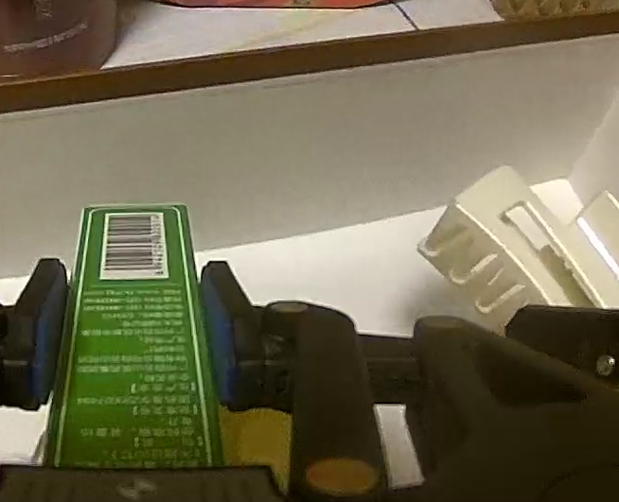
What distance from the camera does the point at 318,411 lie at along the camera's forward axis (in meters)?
0.082

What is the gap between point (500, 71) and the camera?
26.5cm

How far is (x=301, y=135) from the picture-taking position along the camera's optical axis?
0.844ft

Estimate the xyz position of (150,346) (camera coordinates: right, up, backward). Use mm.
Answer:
(-27, -17, -121)

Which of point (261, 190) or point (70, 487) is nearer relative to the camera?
point (70, 487)

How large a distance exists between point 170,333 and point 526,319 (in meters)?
0.093

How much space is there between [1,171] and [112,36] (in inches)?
6.32

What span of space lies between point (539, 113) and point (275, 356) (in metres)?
0.233

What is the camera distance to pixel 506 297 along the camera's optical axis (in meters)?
0.194

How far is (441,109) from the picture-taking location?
0.893 ft

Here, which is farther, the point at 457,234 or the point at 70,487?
the point at 457,234

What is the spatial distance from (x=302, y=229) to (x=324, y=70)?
9.8cm

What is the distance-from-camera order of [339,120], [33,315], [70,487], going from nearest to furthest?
[70,487]
[33,315]
[339,120]

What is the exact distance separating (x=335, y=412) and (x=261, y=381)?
0.029 meters

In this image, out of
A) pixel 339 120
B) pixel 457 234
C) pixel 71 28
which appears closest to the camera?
pixel 457 234

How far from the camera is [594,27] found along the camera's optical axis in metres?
0.266

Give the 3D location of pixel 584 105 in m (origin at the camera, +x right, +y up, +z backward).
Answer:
(0.131, 0.061, -0.309)

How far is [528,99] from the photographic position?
28.9cm

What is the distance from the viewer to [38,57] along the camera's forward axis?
322 millimetres

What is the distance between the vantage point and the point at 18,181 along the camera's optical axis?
231 millimetres

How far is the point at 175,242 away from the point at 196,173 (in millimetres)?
117

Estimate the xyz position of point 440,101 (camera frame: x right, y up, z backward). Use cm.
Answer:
(5.2, 5.6, -26.9)

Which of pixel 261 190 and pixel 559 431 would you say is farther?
pixel 261 190
